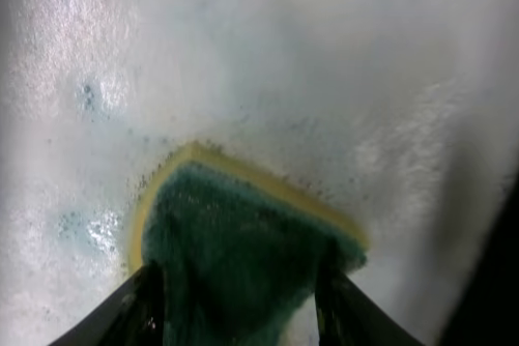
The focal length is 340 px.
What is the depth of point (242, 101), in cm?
9.8
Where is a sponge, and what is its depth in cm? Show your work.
Pixel: (238, 237)
Edges: (135, 214), (300, 304)
Size in the image = sqrt((300 - 135)^2 + (304 - 214)^2) = 188 px
Actual size ≈ 5.8 cm
Depth = focal length * actual size / size in the image = 340 * 5.8 / 188 = 10.5 cm
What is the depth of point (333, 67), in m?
0.10
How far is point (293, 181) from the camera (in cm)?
10.3
